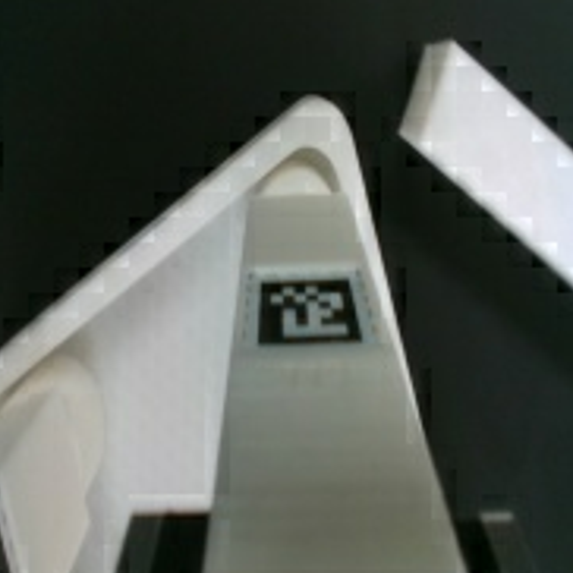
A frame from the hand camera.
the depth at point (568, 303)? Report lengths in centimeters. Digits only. 19.8
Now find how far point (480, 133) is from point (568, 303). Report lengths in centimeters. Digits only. 7.1
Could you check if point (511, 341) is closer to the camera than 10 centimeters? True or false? false
